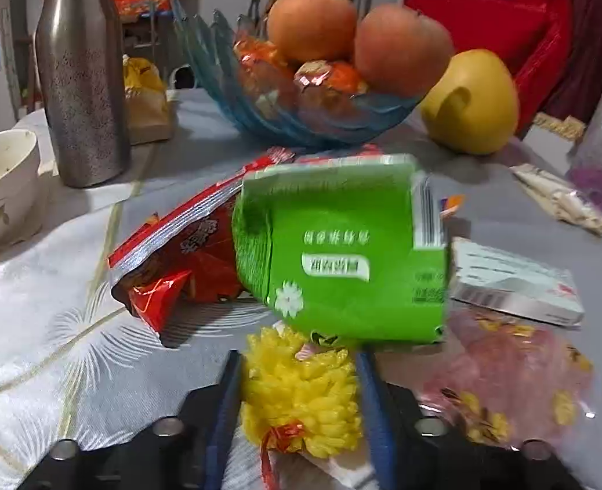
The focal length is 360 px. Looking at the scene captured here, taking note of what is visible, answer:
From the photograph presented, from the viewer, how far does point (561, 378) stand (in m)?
0.123

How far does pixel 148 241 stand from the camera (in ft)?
0.511

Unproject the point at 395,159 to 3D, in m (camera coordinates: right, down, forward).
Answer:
(0.031, -0.028, 0.112)

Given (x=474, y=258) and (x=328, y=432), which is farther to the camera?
(x=474, y=258)

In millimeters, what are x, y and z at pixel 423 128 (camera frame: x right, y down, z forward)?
(159, -154, 431)

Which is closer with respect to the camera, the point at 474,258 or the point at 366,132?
the point at 474,258

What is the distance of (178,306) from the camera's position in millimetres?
177

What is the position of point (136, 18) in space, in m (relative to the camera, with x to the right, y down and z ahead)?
(-0.780, -1.096, 1.320)

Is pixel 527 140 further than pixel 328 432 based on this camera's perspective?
Yes

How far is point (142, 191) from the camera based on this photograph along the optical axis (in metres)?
0.255

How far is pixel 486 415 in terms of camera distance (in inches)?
4.36

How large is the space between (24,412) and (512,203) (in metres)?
0.418

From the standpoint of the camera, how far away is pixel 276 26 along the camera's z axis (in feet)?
0.880

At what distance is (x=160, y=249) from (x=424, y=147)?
0.323 meters

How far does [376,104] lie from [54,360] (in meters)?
0.289

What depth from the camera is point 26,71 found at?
1.489 m

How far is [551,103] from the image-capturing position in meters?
0.581

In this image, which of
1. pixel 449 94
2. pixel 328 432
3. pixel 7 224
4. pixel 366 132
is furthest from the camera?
pixel 449 94

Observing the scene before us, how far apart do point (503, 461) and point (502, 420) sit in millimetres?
56

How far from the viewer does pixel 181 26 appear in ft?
0.829

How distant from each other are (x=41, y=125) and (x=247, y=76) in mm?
300

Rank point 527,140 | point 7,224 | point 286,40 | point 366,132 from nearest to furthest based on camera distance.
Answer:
1. point 7,224
2. point 286,40
3. point 366,132
4. point 527,140

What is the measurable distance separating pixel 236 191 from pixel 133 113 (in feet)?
0.700
